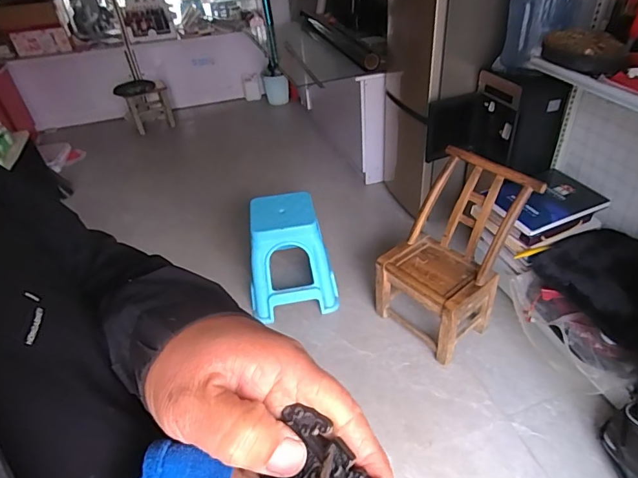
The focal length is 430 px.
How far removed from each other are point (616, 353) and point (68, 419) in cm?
165.2

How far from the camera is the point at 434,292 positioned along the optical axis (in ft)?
5.277

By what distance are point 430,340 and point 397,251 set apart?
0.398 meters

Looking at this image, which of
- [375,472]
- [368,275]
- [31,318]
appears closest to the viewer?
[375,472]

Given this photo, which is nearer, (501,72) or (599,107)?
(599,107)

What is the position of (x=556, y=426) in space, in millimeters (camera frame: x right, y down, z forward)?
(844, 663, 1470)

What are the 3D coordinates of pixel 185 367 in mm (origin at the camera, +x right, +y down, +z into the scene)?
(-64, 62, 210)

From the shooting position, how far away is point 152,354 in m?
0.222

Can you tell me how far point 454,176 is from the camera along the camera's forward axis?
2.134 meters

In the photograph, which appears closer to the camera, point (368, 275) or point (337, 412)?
point (337, 412)

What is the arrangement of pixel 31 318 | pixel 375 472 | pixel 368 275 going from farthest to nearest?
pixel 368 275 > pixel 31 318 > pixel 375 472

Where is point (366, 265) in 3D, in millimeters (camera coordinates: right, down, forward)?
(252, 138, 2238)

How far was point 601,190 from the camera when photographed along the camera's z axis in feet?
5.831

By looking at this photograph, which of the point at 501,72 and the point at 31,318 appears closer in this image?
the point at 31,318

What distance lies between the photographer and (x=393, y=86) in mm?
2380

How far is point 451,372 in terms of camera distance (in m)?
1.681

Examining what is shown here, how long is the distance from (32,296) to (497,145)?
210.7cm

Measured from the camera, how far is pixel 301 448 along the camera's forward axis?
7.78 inches

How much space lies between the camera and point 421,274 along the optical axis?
1.683 meters

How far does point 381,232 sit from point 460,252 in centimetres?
75.8

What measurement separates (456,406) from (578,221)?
90.1 cm

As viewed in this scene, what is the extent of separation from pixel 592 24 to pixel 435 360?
55.76 inches

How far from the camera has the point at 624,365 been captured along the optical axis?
1361mm
